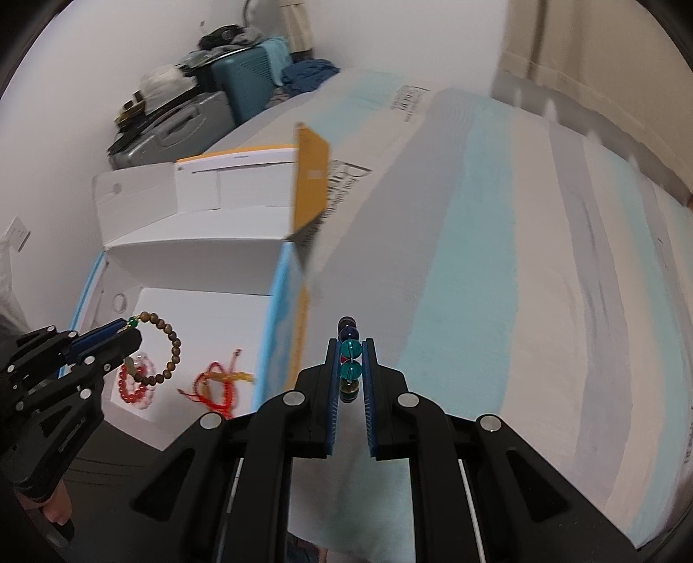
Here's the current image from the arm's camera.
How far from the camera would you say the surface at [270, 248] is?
approx. 27.9 cm
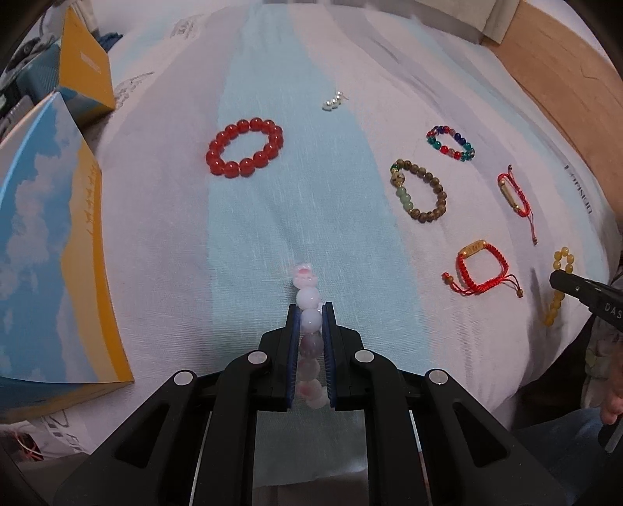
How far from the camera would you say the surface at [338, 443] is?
approx. 11.7 cm
